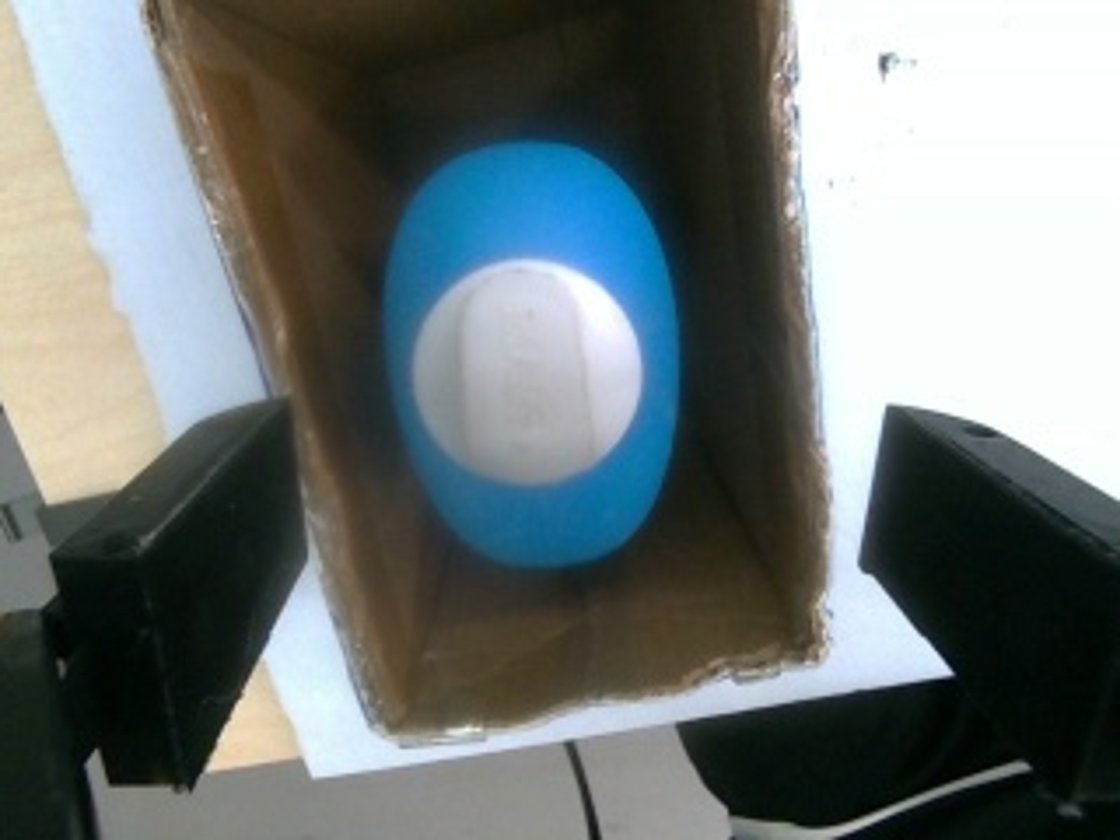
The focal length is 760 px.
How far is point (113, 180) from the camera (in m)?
0.296
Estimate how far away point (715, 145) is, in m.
0.158
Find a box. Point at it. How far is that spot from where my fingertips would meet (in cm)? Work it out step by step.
Where the fingertips would meet: at (572, 470), depth ≈ 11.4 cm
Box: at (334, 96), depth ≈ 21.0 cm
Forward = object depth - fingertip depth = 21.0 - 11.4 = 9.6 cm
Right of the fingertips ≈ -5.8 cm
Down from the fingertips ≈ -9.7 cm
Straight-line distance = √(forward² + right² + down²) = √(9.6² + (-5.8)² + (-9.7)²) = 14.8 cm
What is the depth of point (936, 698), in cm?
43.3
